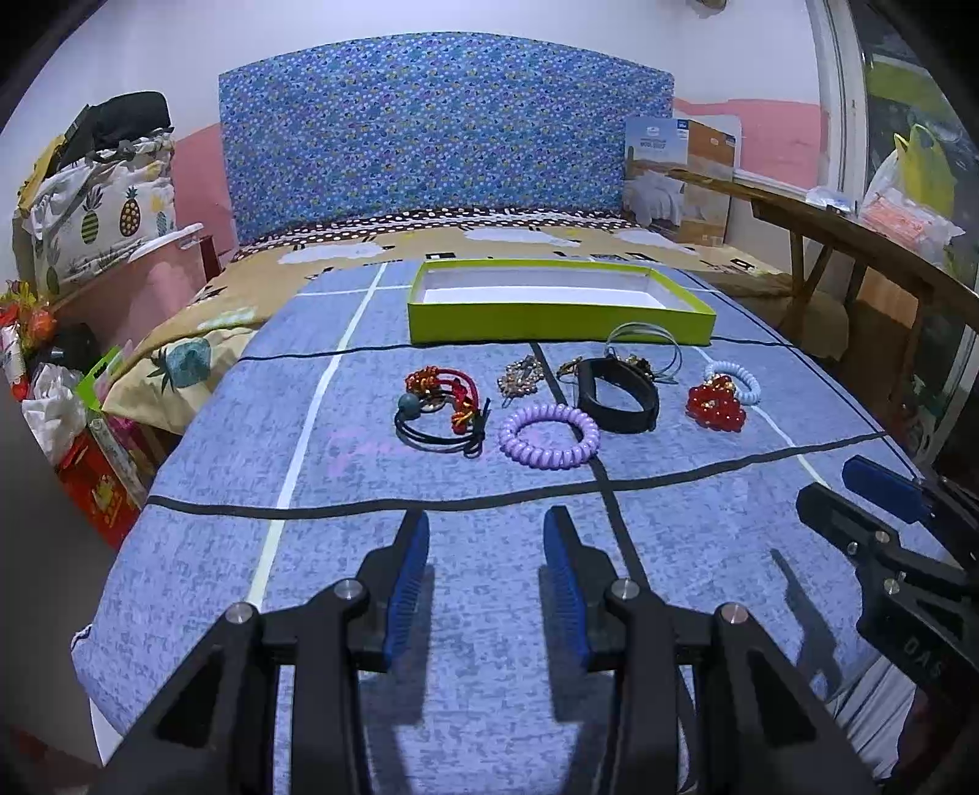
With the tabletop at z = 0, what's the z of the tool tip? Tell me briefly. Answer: The tips are 0.9 in up.
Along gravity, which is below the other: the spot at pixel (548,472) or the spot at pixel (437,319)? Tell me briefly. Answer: It's the spot at pixel (548,472).
